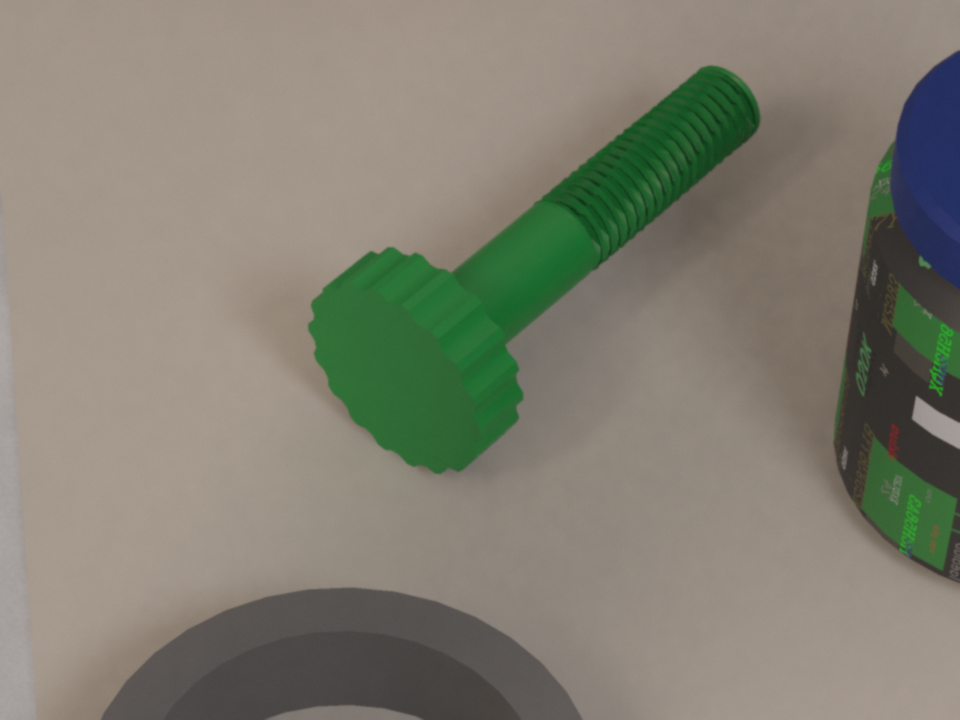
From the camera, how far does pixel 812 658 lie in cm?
67.4

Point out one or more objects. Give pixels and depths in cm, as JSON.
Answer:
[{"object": "bolt", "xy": [456, 326], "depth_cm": 67.4}]

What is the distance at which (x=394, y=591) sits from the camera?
0.653 metres

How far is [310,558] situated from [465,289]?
0.065 meters

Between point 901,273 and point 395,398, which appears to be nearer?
point 901,273

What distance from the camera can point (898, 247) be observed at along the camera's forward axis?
2.117 ft

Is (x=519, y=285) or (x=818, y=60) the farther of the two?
(x=818, y=60)

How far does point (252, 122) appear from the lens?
77.8cm

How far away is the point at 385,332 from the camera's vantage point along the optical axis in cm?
68.3

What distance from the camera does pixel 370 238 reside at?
0.753m

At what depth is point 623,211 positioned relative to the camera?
72.0cm

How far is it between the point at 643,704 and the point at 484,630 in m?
0.040

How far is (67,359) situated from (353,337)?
0.236 feet

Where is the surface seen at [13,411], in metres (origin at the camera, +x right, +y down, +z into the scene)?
(-0.101, 0.011, 0.716)

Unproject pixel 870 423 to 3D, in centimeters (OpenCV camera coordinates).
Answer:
(8.0, 1.3, 67.5)

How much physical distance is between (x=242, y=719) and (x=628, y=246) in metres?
0.159

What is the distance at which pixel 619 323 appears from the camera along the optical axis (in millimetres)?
737

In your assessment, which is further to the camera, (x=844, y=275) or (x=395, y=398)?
(x=844, y=275)
